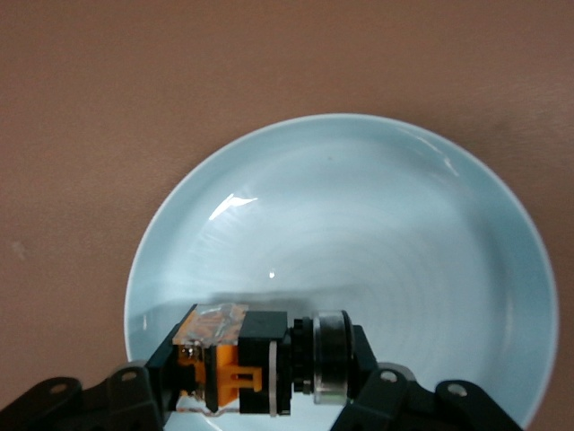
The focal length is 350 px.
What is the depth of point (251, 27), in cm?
15.5
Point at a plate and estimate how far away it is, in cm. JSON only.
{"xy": [360, 215], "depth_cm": 15.8}
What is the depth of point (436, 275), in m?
0.160
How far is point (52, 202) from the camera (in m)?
0.166
